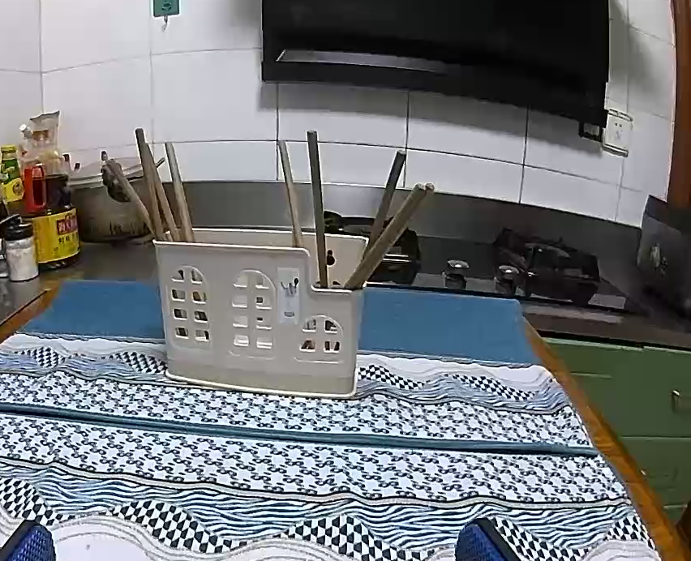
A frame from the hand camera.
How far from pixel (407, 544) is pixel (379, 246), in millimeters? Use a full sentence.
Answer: Between pixel (379, 246) and pixel (407, 544), the distance is 226 millimeters.
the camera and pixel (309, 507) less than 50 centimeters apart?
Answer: Yes.
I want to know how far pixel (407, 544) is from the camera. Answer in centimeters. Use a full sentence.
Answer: Pixel (407, 544) sits 29.9 centimeters from the camera.
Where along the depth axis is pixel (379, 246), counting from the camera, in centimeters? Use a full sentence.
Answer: From where the picture was taken, pixel (379, 246) is about 40.3 centimeters away.
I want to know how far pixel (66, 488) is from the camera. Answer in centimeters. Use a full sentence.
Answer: The range from the camera to pixel (66, 488) is 30.9 centimeters.
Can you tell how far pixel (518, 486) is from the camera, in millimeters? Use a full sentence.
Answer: Pixel (518, 486) lies at roughly 364 millimeters from the camera.
